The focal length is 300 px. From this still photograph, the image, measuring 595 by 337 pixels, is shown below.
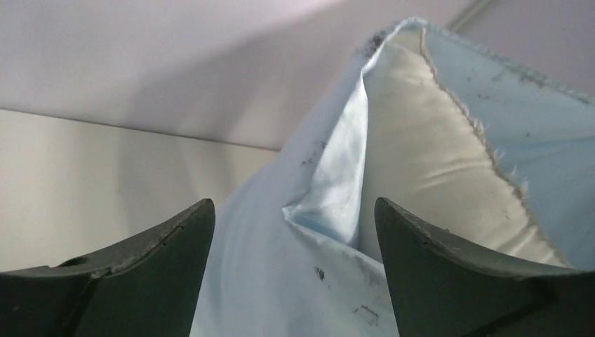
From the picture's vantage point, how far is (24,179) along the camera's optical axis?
559 millimetres

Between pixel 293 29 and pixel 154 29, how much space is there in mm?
284

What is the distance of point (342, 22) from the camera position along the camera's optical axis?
68.0 centimetres

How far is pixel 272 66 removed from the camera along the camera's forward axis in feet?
2.385

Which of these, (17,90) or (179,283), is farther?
(17,90)

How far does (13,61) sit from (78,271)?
0.689 m

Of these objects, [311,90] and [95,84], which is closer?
[95,84]

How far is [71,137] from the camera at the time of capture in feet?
2.153

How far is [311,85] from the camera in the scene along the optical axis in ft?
2.723

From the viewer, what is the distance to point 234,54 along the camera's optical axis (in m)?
0.664

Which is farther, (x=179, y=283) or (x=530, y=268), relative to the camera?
(x=179, y=283)

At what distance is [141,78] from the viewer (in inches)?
25.20

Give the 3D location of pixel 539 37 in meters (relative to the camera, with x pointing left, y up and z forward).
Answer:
(-0.560, 0.314, 0.683)

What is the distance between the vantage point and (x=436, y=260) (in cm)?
8.3

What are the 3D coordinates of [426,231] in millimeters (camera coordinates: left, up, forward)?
(-43, -20, 99)

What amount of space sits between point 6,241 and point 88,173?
0.600ft

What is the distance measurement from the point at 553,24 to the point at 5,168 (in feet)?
3.855

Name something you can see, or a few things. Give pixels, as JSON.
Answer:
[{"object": "pillow", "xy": [421, 161]}]
